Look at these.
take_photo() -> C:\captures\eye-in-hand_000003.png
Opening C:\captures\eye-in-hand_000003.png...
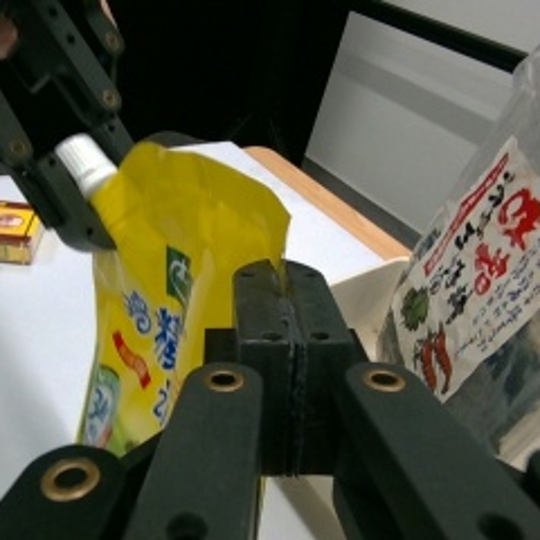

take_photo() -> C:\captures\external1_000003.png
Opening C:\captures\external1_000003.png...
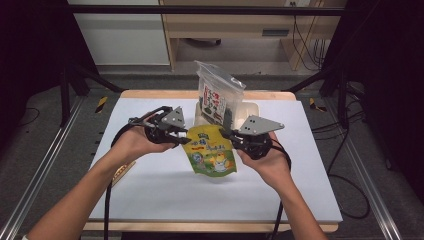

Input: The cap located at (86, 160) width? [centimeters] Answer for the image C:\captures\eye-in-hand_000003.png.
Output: 1.4 centimeters
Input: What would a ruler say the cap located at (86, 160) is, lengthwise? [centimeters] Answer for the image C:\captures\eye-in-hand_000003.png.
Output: 2.1 centimeters
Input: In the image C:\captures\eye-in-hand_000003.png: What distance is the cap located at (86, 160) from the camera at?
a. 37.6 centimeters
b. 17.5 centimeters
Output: b
